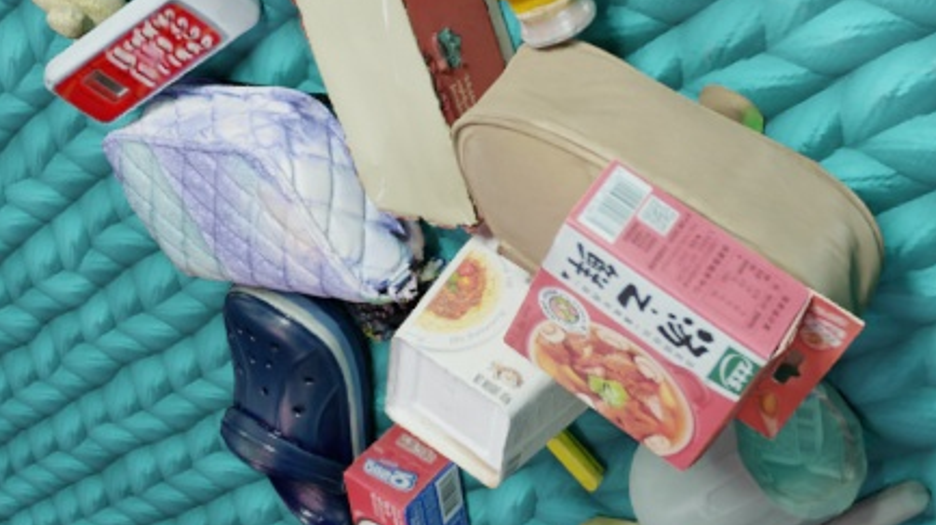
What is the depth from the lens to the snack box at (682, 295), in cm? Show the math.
Opposite edges: (548, 245), (796, 409)
Physical size across the line of sight ≈ 13.0 cm
Size in pixels = √((796 − 548)² + (409 − 245)²) = 297 px
Focal length ≈ 1980 px
Distance = focal length × physical size / size in pixels = 1980 × 13.0 / 297 = 86.7 cm
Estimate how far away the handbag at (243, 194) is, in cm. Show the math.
Opposite edges: (121, 186), (419, 230)
Physical size across the line of sight ≈ 17.8 cm
Size in pixels = √((419 − 121)² + (230 − 186)²) = 301 px
Distance = focal length × physical size / size in pixels = 1980 × 17.8 / 301 = 117.1 cm
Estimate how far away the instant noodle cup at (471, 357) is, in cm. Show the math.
Opposite edges: (527, 271), (396, 425)
Physical size across the line of sight ≈ 10.7 cm
Size in pixels = √((527 − 396)² + (425 − 271)²) = 202 px
Distance = focal length × physical size / size in pixels = 1980 × 10.7 / 202 = 104.9 cm
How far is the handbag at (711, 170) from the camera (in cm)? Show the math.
Opposite edges: (457, 159), (872, 214)
Physical size across the line of sight ≈ 19.8 cm
Size in pixels = √((872 − 457)² + (214 − 159)²) = 419 px
Distance = focal length × physical size / size in pixels = 1980 × 19.8 / 419 = 93.6 cm
